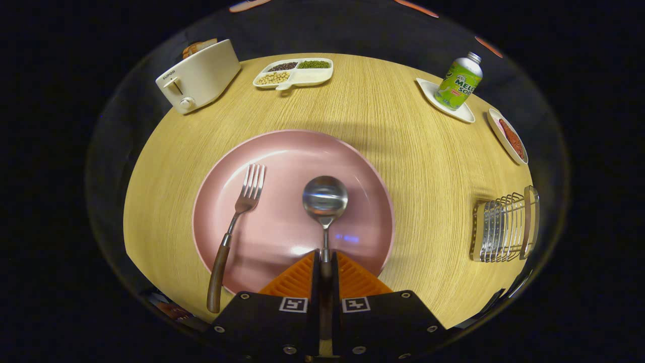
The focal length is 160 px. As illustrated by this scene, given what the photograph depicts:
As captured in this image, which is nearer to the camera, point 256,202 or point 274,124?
point 256,202

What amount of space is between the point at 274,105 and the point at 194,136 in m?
0.162

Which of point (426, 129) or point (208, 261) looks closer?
point (208, 261)

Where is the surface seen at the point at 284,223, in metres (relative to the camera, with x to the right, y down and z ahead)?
(-0.043, 0.041, 0.163)

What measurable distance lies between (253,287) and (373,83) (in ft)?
1.357

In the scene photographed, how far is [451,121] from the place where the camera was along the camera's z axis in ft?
0.729

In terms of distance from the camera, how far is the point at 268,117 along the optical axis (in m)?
0.222

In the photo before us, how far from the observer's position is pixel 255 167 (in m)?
0.178

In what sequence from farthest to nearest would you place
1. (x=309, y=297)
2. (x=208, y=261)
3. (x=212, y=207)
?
(x=212, y=207)
(x=208, y=261)
(x=309, y=297)

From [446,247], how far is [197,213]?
29.4 centimetres

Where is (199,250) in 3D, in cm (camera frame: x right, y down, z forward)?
(-13.3, 7.6, 12.3)

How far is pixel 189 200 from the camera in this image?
174 millimetres

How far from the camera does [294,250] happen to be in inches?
6.02

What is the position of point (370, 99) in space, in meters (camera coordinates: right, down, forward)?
(0.075, -0.174, 0.236)

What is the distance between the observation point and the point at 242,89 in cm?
25.9

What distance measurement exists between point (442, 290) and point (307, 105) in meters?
0.369

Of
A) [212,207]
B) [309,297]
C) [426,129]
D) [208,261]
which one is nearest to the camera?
[309,297]

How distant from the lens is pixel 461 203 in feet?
0.558

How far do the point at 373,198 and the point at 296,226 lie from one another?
0.275 ft

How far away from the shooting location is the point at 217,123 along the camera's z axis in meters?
0.222

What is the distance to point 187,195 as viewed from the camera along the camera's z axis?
176 millimetres

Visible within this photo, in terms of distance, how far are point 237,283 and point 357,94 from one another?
35.3cm

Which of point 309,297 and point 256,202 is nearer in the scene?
point 309,297
